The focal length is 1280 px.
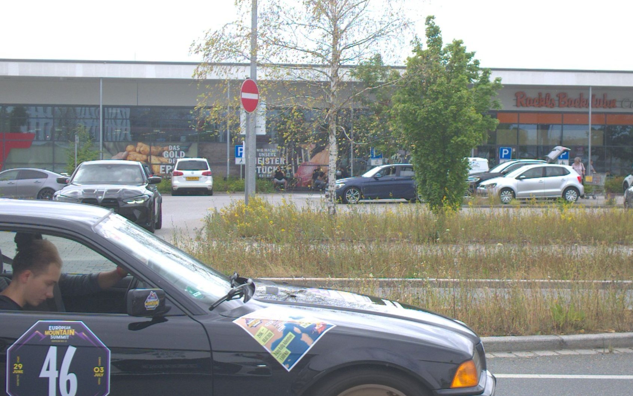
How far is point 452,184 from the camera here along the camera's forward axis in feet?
97.1

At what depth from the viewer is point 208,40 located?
959 inches

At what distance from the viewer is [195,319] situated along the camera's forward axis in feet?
19.4

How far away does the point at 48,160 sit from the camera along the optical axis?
6811 centimetres

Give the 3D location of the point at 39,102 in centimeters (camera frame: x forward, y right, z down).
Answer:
(6791, -1472, -502)

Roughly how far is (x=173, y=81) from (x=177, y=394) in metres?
61.9

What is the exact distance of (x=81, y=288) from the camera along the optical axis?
5.77 metres

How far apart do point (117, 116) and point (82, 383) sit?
2511 inches

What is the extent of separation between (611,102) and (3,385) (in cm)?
6928

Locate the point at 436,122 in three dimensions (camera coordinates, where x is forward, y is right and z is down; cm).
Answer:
(2880, 269, -168)

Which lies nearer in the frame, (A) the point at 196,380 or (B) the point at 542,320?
(A) the point at 196,380

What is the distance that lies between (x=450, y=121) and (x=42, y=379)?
2368 cm

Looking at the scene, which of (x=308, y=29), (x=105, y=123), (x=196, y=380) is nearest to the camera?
(x=196, y=380)

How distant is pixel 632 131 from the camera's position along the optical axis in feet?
259

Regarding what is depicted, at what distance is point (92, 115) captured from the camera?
224ft

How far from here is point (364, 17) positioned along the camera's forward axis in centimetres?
2362

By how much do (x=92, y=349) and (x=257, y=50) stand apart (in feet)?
61.9

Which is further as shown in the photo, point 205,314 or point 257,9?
point 257,9

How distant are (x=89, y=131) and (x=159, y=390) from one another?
210ft

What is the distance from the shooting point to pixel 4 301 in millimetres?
6833

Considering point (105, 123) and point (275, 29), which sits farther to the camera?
point (105, 123)

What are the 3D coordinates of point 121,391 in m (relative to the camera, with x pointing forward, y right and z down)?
(5.62, -0.86, 0.84)

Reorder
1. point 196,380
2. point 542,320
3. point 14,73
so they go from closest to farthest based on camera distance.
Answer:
point 196,380
point 542,320
point 14,73
